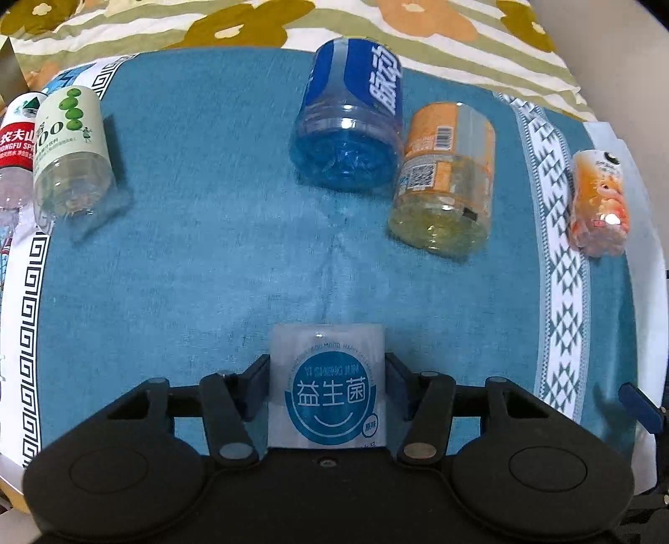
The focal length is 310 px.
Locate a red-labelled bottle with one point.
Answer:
(14, 155)

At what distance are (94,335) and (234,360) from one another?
10.5cm

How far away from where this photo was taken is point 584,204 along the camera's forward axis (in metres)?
0.18

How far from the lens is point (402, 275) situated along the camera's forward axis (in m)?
0.19

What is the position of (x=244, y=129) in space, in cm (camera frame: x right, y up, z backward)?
(-5.9, 11.4, -19.5)

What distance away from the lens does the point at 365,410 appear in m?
0.12

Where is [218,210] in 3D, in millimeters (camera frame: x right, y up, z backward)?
(-70, 51, -187)

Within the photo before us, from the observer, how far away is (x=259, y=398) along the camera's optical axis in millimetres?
114

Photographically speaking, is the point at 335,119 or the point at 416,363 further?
the point at 416,363

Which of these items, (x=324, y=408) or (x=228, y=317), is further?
(x=228, y=317)

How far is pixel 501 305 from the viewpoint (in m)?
0.20

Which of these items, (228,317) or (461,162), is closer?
(461,162)

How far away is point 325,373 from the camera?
0.393 ft

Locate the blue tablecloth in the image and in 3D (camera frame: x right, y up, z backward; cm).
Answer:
(189, 271), at (-8.6, 1.1, -18.0)

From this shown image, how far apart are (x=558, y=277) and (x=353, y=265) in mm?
173

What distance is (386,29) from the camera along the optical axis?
40.6 cm

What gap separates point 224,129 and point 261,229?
0.08 m

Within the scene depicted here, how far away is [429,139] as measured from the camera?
0.496ft

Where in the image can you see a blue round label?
[326,384]

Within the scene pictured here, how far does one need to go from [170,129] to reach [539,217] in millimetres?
299
